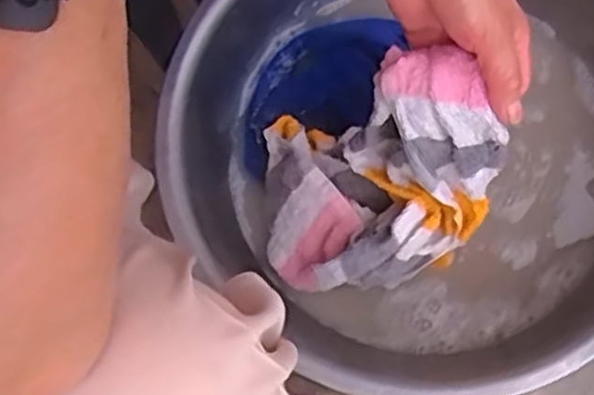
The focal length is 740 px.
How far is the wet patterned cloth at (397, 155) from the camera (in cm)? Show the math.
Edge pixels: (391, 47), (391, 287)
Actual size ≈ 15.5 cm
Size in the image = 287 - 47 = 240 px
Distance = focal length × actual size / size in the image = 740 × 15.5 / 240 = 47.8 cm
